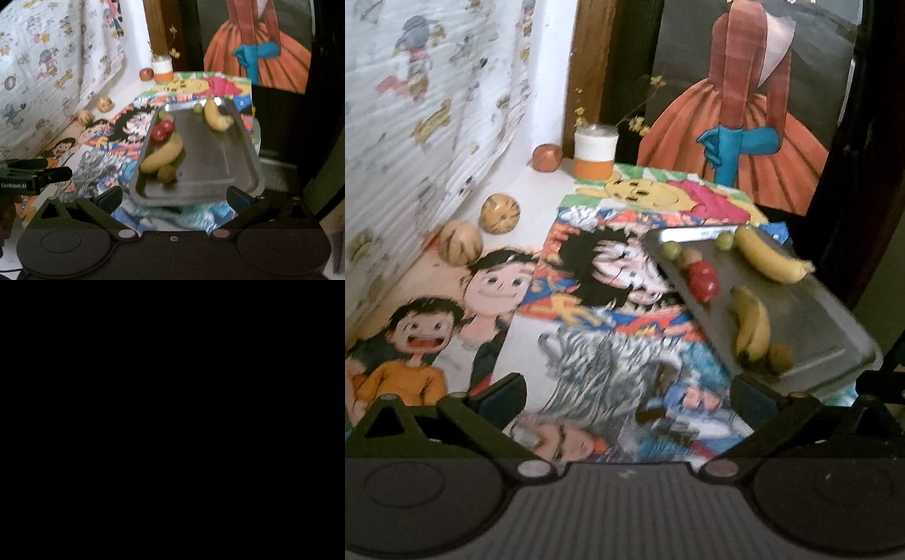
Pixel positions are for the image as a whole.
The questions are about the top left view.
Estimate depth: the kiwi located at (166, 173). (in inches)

Roughly 9.5 inches from the viewpoint.

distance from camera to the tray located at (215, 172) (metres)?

Around 0.250 metres.

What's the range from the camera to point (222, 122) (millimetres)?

I'd say 290 millimetres.

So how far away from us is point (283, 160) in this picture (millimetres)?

About 975 millimetres from the camera.

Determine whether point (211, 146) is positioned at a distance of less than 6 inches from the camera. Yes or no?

No.

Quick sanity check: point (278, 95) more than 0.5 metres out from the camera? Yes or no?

Yes.

